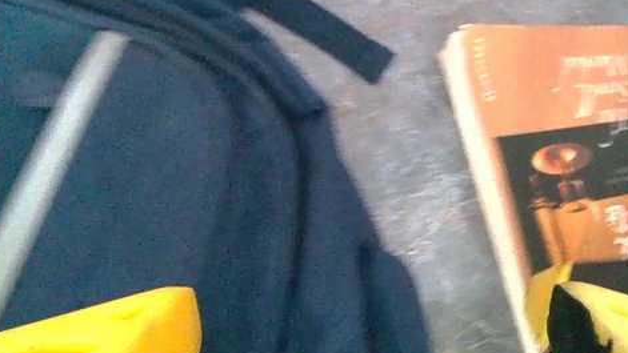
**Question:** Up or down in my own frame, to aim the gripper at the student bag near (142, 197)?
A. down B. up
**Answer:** A.

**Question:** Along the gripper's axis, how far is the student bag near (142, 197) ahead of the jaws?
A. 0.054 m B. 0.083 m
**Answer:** B.

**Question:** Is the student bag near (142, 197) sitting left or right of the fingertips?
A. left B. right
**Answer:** A.

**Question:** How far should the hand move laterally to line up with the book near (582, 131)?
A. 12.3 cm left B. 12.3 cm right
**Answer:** B.

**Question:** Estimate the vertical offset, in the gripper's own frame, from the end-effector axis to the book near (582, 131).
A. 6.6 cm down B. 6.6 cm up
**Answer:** A.

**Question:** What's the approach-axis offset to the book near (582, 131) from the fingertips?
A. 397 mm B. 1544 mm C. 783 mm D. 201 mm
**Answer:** D.

